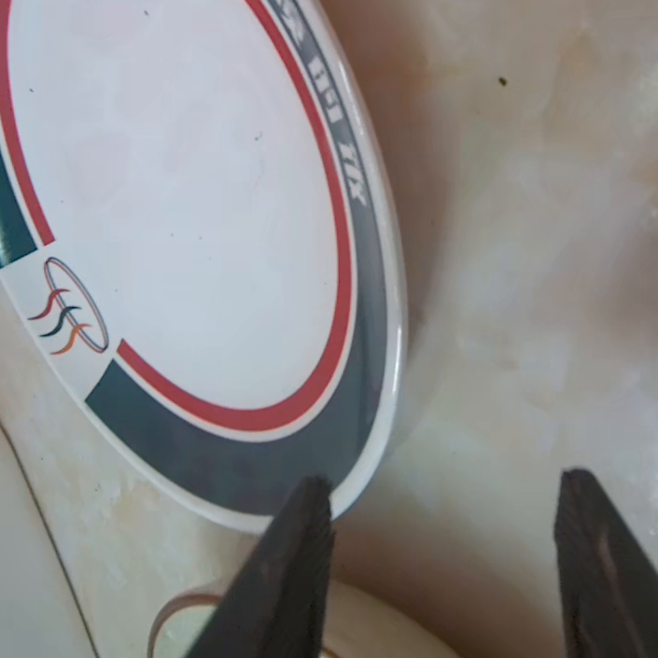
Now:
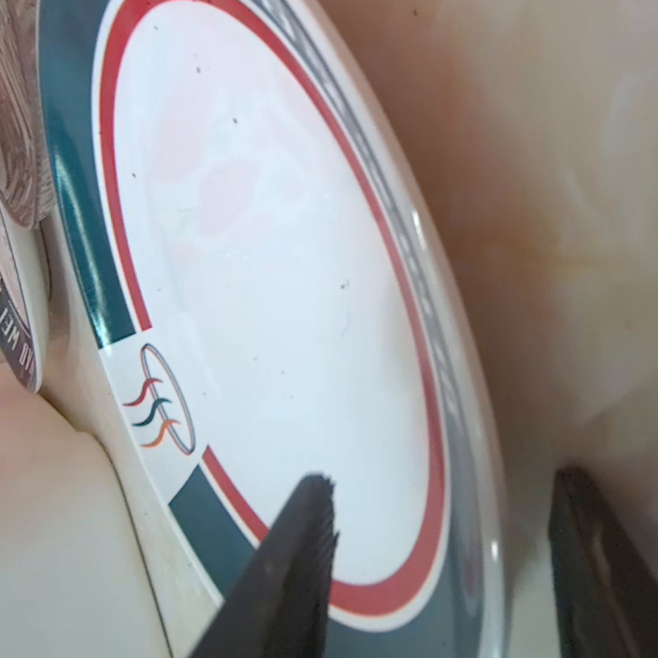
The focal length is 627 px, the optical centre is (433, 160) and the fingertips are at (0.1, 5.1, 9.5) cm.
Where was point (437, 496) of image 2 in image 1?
[345, 287]
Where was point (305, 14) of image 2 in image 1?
out of view
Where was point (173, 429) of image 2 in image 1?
[83, 333]
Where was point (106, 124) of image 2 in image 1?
out of view
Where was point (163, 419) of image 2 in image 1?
[73, 325]
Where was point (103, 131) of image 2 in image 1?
out of view
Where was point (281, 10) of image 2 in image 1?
out of view
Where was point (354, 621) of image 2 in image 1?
[265, 435]
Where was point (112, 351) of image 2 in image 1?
[12, 270]
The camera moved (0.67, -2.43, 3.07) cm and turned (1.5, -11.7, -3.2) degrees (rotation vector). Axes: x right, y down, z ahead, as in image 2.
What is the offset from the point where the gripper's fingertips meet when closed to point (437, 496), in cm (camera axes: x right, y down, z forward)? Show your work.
In image 1: (345, 287)
Lens distortion: small
With the camera's turn undone = (345, 287) rotated by (-1.5, 11.7, 3.2) degrees = (466, 301)
Parallax in y = 301 − 496 = -195 px
Pixels from centre = 301 − 160 = 141 px
Depth = (focal length × move down − pixels from centre × move ahead) ÷ parallax = (627 × (-2.43) − 141 × 3.07) ÷ (-195) = (-1523.61 − 432.87) ÷ (-195) = -1956.48 ÷ (-195) = 10.0 cm
Right of the camera ≈ 0.1 cm
Down from the camera ≈ 5.0 cm
Offset = (right, down, depth) − fingertips = (0.1, 5.0, 10.0) − (0.1, 5.1, 9.5) = (0.0, -0.1, 0.5) cm
Between the fingers? yes
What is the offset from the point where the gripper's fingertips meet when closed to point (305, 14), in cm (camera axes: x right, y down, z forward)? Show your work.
In image 1: out of view, so can't triangulate
Depth ≈ 8.2 cm
Right of the camera = (x − centre x) × depth ÷ focal length = (305 − 433) × 8.2 ÷ 627 = -1.7 cm
Down from the camera = (y − centre y) × depth ÷ focal length = (14 − 160) × 8.2 ÷ 627 = -1.9 cm
Offset = (right, down, depth) − fingertips = (-1.7, -1.9, 8.2) − (0.1, 5.1, 9.5) = (-1.8, -7.0, -1.3) cm
Between the fingers? no
